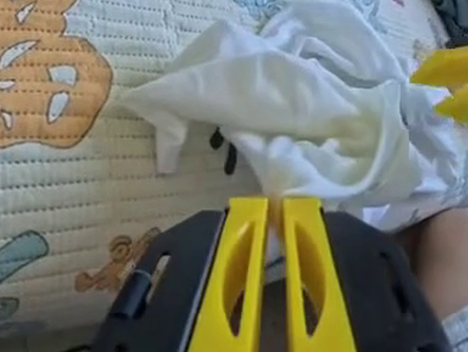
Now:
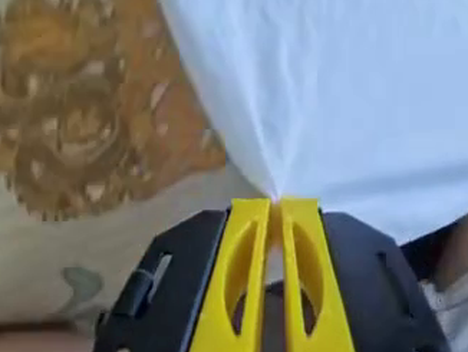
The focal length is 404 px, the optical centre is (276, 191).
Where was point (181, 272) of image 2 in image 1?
on the gripper
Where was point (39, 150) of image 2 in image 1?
out of view
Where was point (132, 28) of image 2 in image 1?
out of view
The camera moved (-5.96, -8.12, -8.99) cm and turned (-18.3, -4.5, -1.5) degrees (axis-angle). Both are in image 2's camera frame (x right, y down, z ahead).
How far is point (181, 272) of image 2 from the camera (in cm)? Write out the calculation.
Same point in image 1: it moves with the camera, so can't triangulate
Depth by eye: about 9.2 cm
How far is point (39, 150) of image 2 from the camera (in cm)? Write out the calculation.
Same point in image 1: out of view, so can't triangulate
Depth by eye: about 21.5 cm
